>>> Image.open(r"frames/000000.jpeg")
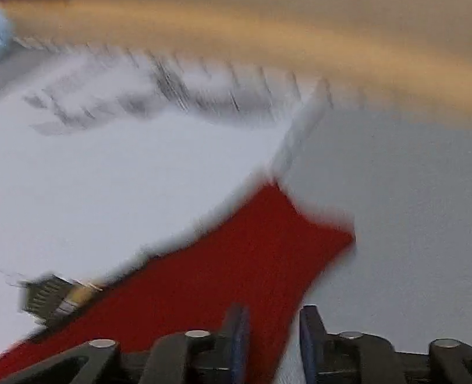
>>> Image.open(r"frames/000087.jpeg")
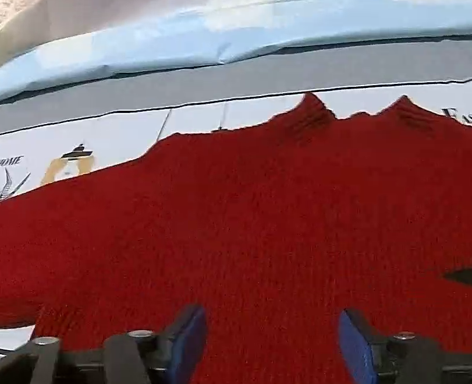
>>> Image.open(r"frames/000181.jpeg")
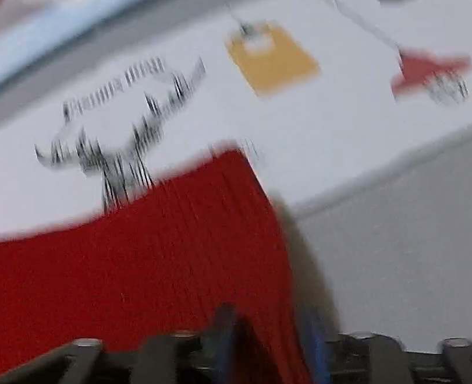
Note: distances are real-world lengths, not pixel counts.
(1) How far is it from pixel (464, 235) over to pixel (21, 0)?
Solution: Approximately 76.7 cm
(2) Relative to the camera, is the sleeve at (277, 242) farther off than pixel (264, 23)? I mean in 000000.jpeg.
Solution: No
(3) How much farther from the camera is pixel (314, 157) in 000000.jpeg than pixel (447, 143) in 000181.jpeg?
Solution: 7.6 cm
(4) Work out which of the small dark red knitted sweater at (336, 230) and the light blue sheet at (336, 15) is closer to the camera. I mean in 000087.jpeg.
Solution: The small dark red knitted sweater
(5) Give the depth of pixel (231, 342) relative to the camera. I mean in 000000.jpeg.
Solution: Approximately 10.2 cm
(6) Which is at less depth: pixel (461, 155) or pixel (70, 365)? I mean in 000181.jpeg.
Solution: Pixel (70, 365)
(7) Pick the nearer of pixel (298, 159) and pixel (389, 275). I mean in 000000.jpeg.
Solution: Pixel (389, 275)
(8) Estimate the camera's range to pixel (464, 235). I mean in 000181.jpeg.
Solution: Approximately 21.5 cm
